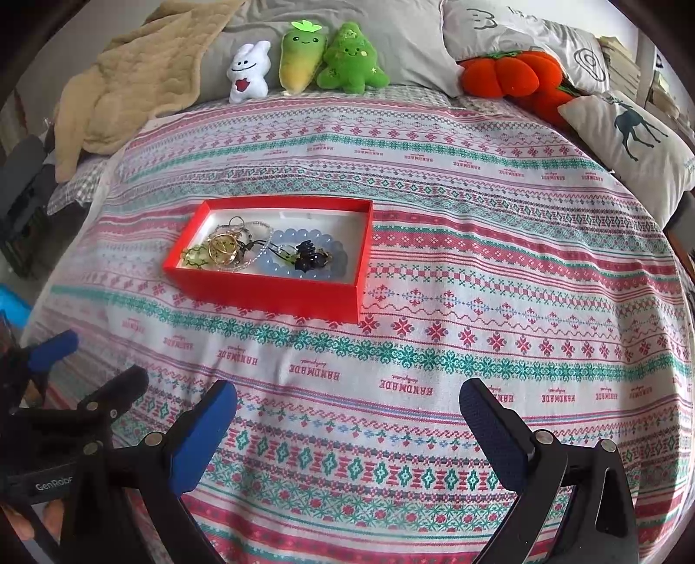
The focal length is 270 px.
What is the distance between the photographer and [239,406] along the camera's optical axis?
7.37 inches

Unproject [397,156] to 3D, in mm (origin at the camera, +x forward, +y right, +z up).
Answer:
(328, 68, 208)

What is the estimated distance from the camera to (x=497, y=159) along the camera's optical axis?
1.010 ft

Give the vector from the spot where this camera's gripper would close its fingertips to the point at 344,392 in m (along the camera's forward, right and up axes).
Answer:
(0.061, -0.004, -0.028)

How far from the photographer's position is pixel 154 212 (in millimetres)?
302

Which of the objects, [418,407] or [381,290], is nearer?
[418,407]

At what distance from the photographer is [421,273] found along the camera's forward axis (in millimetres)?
236

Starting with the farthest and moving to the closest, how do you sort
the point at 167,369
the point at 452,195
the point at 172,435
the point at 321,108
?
the point at 321,108 → the point at 452,195 → the point at 167,369 → the point at 172,435

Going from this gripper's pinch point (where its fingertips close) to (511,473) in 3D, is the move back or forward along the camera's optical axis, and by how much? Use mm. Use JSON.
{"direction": "back", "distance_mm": 71}

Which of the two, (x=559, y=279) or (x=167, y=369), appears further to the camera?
(x=559, y=279)

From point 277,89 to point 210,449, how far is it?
0.731m

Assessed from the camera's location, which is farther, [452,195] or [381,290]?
[452,195]

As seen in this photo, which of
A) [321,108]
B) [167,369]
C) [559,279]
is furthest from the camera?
[321,108]

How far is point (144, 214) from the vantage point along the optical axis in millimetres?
306

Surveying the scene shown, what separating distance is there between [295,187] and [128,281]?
0.764ft

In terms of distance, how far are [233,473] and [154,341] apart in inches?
5.87

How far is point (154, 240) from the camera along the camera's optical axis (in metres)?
0.267

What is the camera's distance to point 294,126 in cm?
35.9

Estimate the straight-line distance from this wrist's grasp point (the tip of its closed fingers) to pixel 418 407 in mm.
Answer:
81

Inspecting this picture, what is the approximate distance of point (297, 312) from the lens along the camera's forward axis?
0.220 meters

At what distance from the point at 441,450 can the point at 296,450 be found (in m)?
0.104

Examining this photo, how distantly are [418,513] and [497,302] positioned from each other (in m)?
0.187

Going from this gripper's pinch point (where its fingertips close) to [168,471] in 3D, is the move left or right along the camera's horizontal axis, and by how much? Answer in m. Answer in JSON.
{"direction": "left", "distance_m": 0.050}

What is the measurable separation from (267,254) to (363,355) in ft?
0.368

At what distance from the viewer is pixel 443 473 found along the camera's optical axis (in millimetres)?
155

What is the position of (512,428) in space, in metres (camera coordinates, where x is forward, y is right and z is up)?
(0.066, 0.052, -0.039)

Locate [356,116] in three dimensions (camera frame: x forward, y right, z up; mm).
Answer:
(351, 14, 302)
